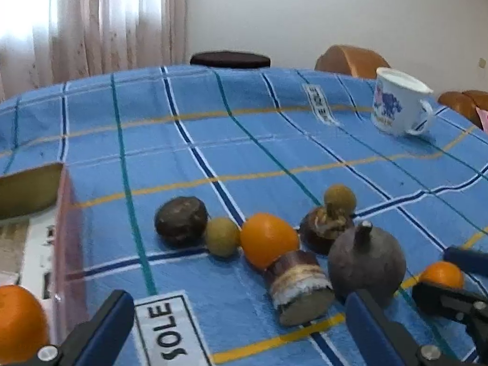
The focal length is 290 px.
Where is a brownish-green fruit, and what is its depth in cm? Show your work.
Position in the image: (222, 233)
Edge pixels: (222, 217), (222, 257)
Apparent size = 257 - 217 = 40 px
True size ≈ 2.6 cm
Distance from the camera = focal length · true size / apparent size = 290 · 2.6 / 40 = 18.9 cm
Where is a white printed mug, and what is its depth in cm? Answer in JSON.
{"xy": [399, 102], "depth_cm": 37.9}
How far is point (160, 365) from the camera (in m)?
0.130
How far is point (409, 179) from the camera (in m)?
0.294
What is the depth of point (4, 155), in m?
0.288
